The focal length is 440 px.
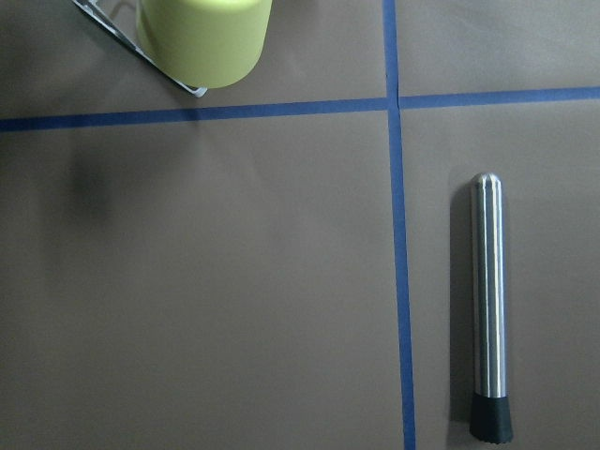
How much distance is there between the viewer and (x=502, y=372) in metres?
0.342

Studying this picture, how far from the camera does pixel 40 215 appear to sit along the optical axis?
13.59 inches

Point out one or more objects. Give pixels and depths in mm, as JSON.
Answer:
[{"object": "steel rod", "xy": [489, 309], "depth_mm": 344}]

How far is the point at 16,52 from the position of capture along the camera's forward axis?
33.8 centimetres

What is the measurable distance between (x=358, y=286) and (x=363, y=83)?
16.2cm

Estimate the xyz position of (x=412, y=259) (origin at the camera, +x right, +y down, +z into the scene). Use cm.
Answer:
(9.1, 2.6, 35.3)

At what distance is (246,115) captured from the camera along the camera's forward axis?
0.345 m

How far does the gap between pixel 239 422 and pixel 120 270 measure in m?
0.157

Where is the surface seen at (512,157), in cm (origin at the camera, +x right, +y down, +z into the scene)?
(17.0, -5.6, 35.0)

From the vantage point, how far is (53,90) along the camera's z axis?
341 mm

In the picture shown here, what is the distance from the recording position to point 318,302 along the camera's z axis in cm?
35.3

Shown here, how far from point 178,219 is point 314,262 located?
0.114 m

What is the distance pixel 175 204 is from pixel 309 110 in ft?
0.428

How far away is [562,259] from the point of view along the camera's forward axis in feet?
1.162

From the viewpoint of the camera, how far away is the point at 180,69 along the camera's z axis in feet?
0.814
